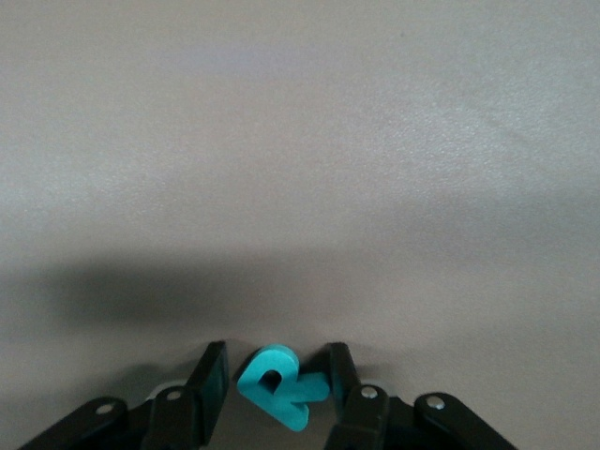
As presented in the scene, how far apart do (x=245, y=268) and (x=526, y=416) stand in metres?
0.13

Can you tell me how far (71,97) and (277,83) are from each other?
3.62 inches

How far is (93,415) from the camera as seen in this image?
0.10 m

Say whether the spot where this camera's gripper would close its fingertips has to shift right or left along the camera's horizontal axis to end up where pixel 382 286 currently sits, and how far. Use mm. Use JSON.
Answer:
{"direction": "right", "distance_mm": 44}

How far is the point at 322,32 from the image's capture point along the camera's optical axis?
5.93 inches

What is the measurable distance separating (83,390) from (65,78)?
140 mm

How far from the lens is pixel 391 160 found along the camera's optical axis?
151 millimetres

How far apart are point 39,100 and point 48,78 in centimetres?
1.1

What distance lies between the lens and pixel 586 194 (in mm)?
146

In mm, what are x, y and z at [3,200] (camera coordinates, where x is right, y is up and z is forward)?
(-135, 12, 163)

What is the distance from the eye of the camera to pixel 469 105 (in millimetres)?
148

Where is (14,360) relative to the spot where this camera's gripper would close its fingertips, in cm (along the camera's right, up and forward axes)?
(-12.1, -0.2, 0.1)

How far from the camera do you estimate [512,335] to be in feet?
0.49

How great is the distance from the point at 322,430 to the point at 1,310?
15.5 centimetres

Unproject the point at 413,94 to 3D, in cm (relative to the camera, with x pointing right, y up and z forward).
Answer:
(4.6, 5.5, 14.9)

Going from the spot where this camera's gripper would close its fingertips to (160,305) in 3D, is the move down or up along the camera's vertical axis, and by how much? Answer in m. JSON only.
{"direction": "up", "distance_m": 0.025}

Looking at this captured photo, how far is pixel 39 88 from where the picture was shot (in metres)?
0.16

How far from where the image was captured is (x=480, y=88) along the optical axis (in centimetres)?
14.7

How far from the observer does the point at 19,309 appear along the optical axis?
164mm

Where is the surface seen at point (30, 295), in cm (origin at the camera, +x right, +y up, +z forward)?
(-12.4, -3.2, 16.3)

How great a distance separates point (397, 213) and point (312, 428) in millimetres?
100

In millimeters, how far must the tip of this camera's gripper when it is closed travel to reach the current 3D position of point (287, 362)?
16
